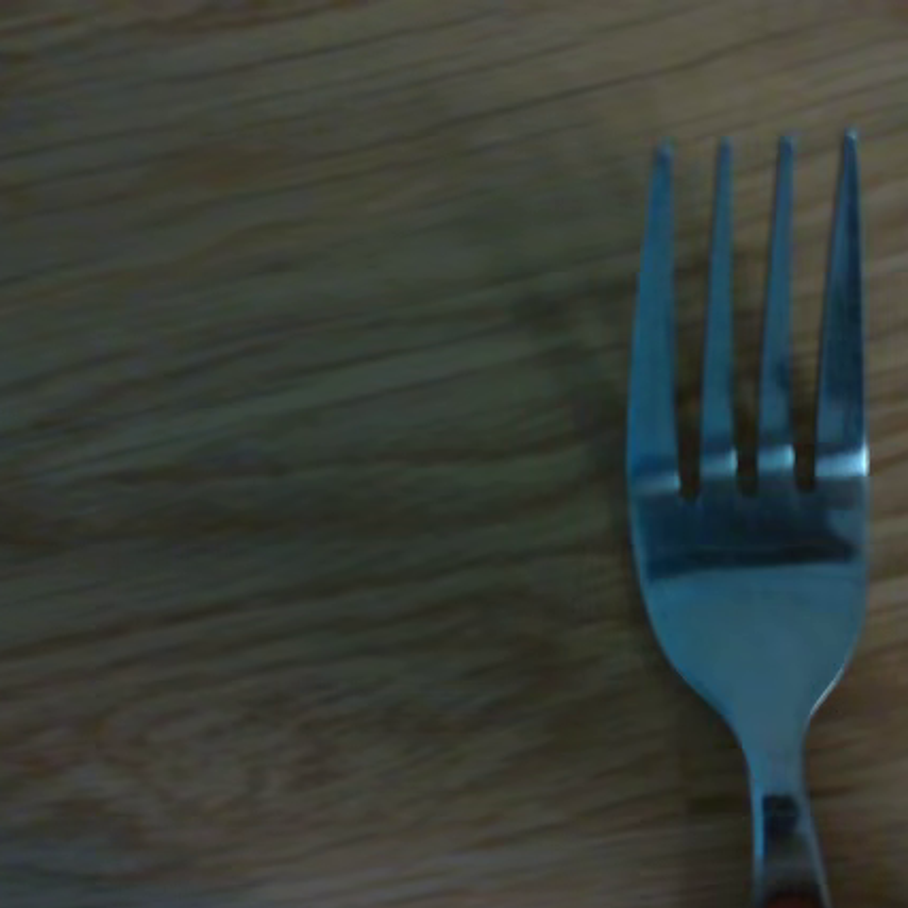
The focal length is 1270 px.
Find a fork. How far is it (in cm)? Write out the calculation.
Pixel: (751, 575)
Opposite edges: (639, 576), (866, 576)
Size in pixels = 866 - 639 = 227 px
True size ≈ 2.5 cm
Depth = focal length * true size / size in pixels = 1270 * 2.5 / 227 = 14.0 cm
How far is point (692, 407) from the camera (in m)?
0.150
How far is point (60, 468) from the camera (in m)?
0.151
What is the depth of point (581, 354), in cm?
15.1
